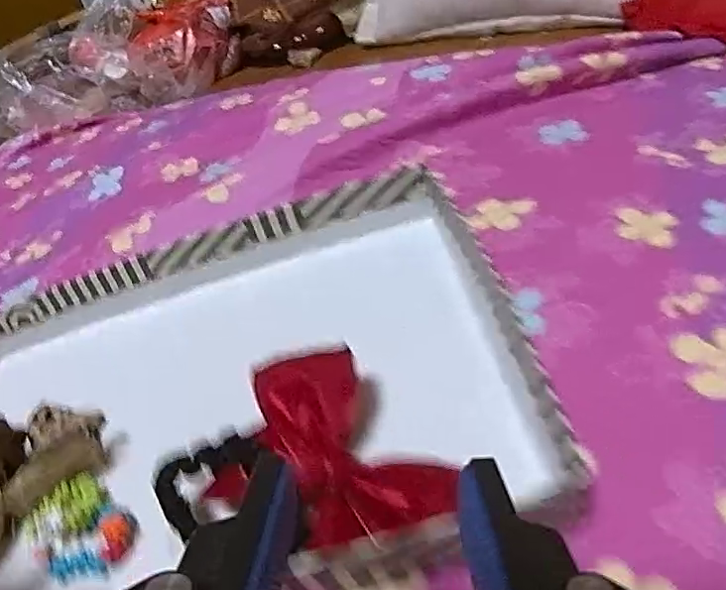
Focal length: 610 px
Operator: Which of these two is further from the camera: the surface at 214,78, the surface at 610,449?
A: the surface at 214,78
B: the surface at 610,449
Robot: A
Operator: Of the surface at 179,295 and the surface at 73,452, is the latter farther from the camera?
A: Yes
B: No
Robot: B
Operator: what is distance of the surface at 301,33 to the camera
A: 830 mm
B: 1388 mm
Robot: A
Operator: With the surface at 412,547 as zero, what's the depth of the surface at 540,438?
A: 42 mm
B: 27 mm
Robot: A
Operator: Find the real distance, not the image one, between the surface at 179,295 and the surface at 412,547.
A: 247 mm
B: 1163 mm
C: 537 mm
D: 2522 mm
Robot: A
